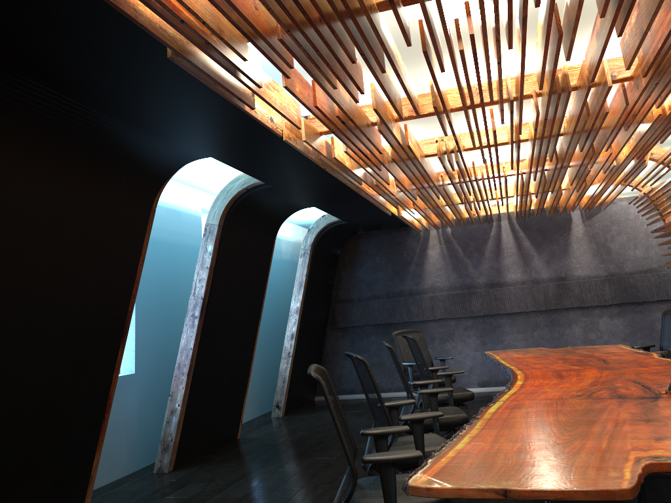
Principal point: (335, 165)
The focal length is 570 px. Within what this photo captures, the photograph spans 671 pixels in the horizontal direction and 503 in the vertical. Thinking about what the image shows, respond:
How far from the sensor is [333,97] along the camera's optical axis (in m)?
3.88

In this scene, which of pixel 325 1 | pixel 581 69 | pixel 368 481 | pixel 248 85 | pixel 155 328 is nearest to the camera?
pixel 325 1

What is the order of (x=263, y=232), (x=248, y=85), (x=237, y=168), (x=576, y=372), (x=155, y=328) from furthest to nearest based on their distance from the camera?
(x=263, y=232)
(x=155, y=328)
(x=237, y=168)
(x=576, y=372)
(x=248, y=85)

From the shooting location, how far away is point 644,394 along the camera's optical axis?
12.2 feet

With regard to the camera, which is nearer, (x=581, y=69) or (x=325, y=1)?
(x=325, y=1)

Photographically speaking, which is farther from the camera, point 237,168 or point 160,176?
point 237,168

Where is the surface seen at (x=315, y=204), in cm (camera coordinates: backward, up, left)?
(-807, -55, 28)

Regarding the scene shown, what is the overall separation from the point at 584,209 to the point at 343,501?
8468 mm

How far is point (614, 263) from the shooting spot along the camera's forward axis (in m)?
9.93

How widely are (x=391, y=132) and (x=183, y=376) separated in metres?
3.82

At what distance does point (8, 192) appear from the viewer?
12.9 ft

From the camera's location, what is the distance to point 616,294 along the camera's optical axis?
32.1 ft

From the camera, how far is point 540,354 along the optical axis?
7127 mm

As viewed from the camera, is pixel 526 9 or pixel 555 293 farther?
pixel 555 293

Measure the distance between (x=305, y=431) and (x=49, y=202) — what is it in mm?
5218

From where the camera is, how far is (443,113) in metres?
4.86

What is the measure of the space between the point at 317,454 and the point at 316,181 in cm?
309

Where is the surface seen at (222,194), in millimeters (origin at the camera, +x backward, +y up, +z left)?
(-6840, -351, 1345)

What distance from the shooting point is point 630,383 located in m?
4.24

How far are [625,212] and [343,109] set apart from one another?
787 cm

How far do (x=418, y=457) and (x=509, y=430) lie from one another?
0.60m

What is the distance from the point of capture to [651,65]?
383 centimetres

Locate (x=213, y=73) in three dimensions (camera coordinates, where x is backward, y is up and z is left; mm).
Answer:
(-3443, 549, 728)
